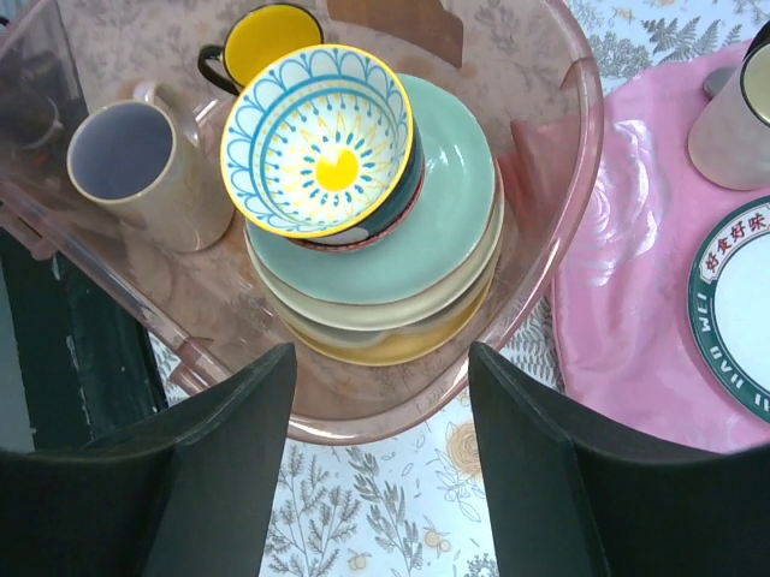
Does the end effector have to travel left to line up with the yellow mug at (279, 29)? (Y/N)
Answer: Y.
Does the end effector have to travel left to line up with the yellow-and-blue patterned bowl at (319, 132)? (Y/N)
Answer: Y.
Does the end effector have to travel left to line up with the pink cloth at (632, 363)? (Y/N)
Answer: N.
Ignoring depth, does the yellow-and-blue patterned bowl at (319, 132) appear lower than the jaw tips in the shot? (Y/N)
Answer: N.
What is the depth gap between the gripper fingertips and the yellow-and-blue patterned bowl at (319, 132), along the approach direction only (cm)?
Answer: The yellow-and-blue patterned bowl at (319, 132) is 21.3cm ahead.
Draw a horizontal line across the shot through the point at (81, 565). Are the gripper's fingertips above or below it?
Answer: The gripper's fingertips appear above the point at (81, 565) in the shot.
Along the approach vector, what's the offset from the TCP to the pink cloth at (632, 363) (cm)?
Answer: Estimated 11.3cm.
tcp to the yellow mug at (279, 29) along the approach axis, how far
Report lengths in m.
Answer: 0.360m from the fingertips.
